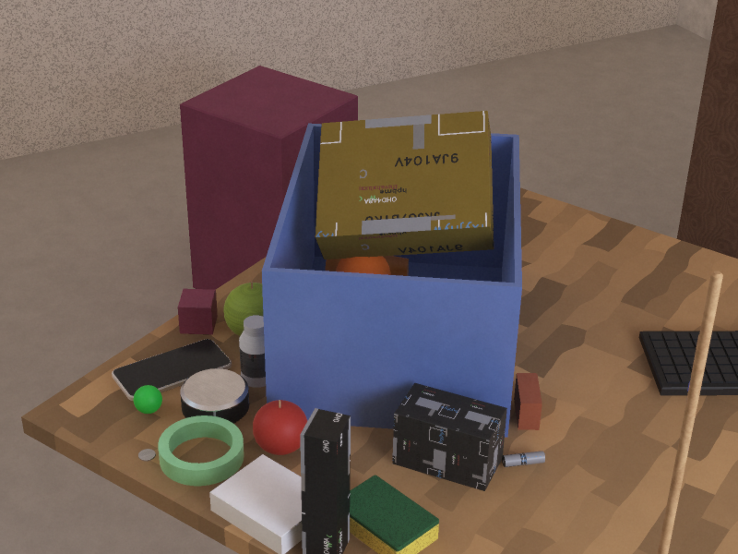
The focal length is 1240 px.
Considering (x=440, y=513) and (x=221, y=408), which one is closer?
(x=440, y=513)

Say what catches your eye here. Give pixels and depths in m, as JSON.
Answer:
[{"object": "box", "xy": [326, 482], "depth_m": 1.276}, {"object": "can", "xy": [215, 395], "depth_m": 1.532}]

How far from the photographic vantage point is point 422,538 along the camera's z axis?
1350 mm

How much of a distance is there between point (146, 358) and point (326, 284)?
33.7cm

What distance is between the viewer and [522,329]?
172.6 centimetres

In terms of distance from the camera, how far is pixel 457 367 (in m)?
1.48

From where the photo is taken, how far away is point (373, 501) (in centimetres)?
138.2

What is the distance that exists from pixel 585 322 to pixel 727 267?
283 mm

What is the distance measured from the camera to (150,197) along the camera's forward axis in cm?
384.4

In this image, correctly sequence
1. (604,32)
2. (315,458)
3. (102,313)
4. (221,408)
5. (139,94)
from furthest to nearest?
(604,32)
(139,94)
(102,313)
(221,408)
(315,458)

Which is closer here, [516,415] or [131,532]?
[516,415]

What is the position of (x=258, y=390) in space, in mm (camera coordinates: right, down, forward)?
(-143, 146, 1600)

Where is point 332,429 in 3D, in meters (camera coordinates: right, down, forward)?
(-0.037, 0.155, 1.258)

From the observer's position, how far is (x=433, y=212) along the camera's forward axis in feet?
5.06

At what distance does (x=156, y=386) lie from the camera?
1590 millimetres

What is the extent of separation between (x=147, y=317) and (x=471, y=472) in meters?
1.99

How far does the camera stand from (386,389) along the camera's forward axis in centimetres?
150.5

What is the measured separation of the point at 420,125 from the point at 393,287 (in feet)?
0.93
